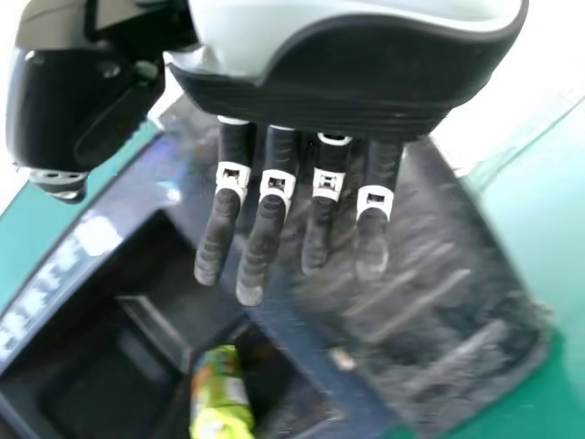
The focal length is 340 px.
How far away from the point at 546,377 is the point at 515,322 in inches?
2.07

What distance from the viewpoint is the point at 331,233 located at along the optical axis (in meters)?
0.157

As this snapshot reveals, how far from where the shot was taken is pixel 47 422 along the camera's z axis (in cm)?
23.2

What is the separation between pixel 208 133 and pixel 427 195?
117 mm

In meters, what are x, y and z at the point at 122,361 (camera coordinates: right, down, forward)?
(-0.247, 0.223, 0.377)

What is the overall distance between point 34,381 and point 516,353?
434 millimetres

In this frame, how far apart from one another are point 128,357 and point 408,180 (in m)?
0.438

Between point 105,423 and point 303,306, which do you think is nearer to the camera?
point 303,306

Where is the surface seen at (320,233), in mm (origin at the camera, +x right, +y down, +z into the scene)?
(7, 16, 150)

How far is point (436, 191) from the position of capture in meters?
0.156

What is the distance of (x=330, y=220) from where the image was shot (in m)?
0.151

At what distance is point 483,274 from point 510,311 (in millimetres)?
31

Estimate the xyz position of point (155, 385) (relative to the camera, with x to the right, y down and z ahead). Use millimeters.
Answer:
(-209, 263, 393)

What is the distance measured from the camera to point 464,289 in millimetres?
157

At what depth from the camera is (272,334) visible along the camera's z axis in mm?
192

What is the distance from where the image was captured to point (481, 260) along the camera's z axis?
157 mm

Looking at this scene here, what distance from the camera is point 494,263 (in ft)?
0.513

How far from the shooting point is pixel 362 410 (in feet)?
0.638

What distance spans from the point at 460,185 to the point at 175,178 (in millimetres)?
151

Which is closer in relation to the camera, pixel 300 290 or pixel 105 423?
pixel 300 290

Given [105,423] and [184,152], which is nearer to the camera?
[184,152]
